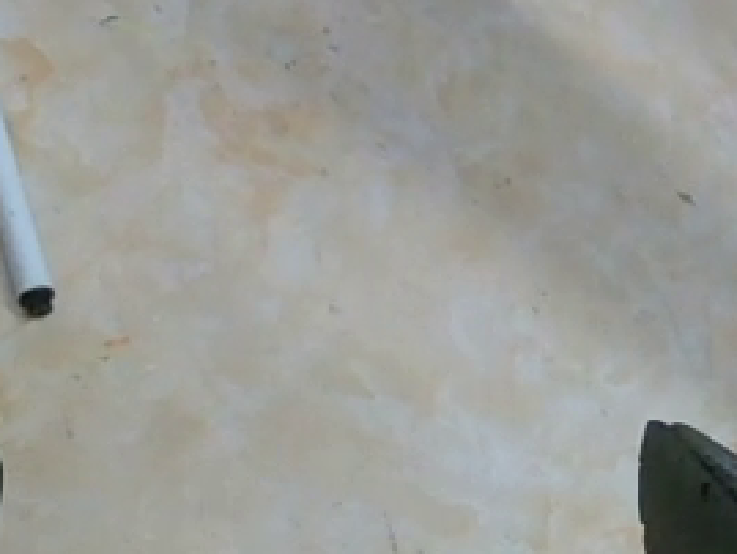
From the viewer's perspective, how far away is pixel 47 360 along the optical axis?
0.31m

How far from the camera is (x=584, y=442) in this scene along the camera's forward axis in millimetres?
368

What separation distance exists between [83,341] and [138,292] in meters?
0.02

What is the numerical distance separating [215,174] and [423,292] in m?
0.07

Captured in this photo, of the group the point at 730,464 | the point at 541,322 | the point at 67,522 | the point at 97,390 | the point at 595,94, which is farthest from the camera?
the point at 595,94

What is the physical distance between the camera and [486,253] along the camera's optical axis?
39.2 centimetres

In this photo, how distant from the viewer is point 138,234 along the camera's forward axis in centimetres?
34.3

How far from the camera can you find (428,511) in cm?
33.4

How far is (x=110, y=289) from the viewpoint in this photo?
331mm

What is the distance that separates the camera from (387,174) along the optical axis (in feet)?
1.29

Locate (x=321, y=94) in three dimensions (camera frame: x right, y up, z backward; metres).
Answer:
(-0.016, 0.061, -0.400)

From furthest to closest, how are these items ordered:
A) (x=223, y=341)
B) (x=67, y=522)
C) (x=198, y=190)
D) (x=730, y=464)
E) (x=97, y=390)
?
(x=198, y=190)
(x=223, y=341)
(x=97, y=390)
(x=67, y=522)
(x=730, y=464)

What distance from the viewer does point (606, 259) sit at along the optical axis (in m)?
0.41

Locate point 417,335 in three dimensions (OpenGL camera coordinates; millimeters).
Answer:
(15, -18, -365)

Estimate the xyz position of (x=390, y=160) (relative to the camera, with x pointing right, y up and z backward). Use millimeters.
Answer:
(7, 39, -397)

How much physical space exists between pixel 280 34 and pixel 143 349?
0.14 m

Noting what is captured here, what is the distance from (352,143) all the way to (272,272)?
0.202 ft

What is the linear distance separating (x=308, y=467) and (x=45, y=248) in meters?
0.10

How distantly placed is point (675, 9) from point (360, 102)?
17.1cm

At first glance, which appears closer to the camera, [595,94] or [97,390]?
[97,390]

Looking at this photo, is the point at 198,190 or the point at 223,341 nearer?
the point at 223,341

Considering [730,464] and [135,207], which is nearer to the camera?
[730,464]

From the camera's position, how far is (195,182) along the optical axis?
361 millimetres
